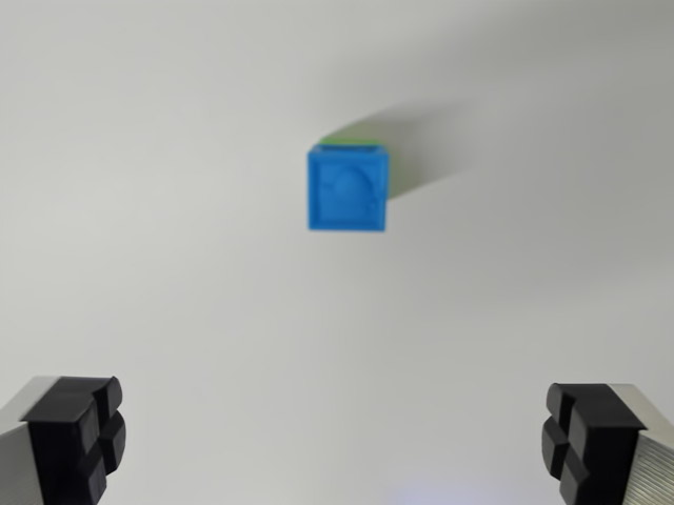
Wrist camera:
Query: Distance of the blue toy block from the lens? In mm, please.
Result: 356
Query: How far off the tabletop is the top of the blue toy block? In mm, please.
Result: 101
